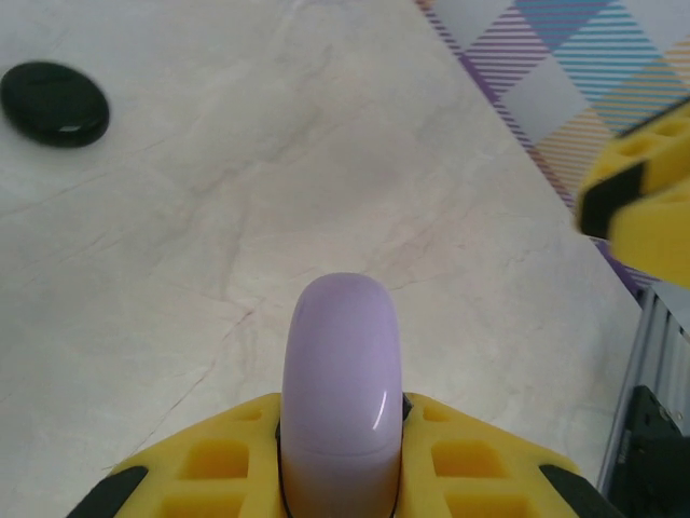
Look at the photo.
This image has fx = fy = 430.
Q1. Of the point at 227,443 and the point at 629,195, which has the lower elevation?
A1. the point at 227,443

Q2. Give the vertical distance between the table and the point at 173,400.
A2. 0.0 cm

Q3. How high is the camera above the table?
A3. 22.1 cm

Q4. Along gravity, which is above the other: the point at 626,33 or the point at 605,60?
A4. the point at 626,33

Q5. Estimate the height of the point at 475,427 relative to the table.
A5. 17.0 cm

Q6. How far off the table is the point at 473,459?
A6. 17.0 cm

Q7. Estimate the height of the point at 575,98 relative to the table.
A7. 6.5 cm

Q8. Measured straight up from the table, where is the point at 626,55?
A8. 13.6 cm

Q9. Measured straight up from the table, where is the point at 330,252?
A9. 0.0 cm

